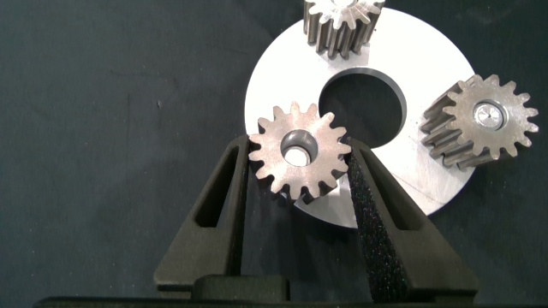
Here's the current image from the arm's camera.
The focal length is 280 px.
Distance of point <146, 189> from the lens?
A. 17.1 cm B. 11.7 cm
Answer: A. 17.1 cm
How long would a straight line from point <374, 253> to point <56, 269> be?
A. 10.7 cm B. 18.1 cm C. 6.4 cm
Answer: B. 18.1 cm
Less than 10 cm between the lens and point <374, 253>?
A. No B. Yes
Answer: B. Yes
